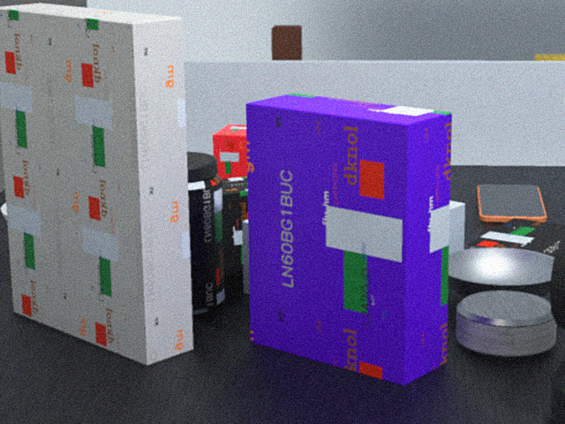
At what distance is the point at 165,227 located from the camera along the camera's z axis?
104.0cm

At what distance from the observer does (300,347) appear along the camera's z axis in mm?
1066

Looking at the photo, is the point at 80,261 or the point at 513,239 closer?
the point at 80,261

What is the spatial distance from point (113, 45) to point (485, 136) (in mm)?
931

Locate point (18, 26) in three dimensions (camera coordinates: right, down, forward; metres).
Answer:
(-0.228, -0.161, 1.090)

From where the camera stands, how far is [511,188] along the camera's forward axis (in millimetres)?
1598

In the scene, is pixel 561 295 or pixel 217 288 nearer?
pixel 561 295

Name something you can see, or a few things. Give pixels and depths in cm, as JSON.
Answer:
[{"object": "can", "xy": [505, 325], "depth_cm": 104.5}]

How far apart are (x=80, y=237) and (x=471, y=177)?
74.6 cm

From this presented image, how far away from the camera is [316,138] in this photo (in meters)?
1.008

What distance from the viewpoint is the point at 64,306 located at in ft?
3.688

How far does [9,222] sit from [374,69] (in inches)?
31.12

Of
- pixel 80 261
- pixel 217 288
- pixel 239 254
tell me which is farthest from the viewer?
pixel 239 254

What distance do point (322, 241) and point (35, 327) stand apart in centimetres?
29.5

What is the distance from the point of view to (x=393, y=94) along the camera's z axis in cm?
182.5

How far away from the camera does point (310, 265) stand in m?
1.040

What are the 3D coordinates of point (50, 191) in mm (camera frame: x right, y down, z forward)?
(-203, -18, 1104)

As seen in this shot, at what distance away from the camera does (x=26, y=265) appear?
115.6 centimetres
